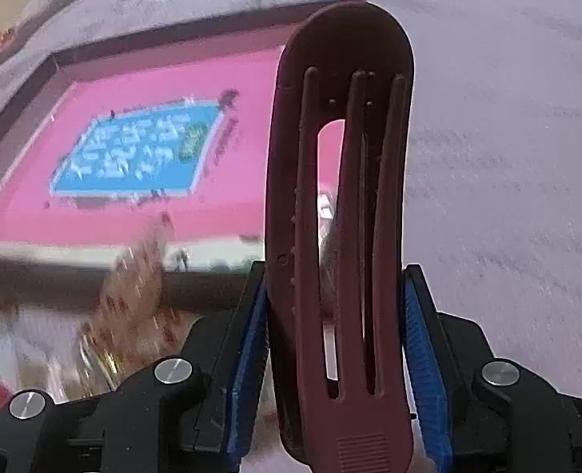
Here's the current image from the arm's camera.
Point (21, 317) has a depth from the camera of 265 mm.
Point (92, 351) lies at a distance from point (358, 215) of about 135 mm.
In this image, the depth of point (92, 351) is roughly 187 mm.
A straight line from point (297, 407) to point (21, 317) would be 228 mm long.
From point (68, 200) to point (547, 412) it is 319 mm.
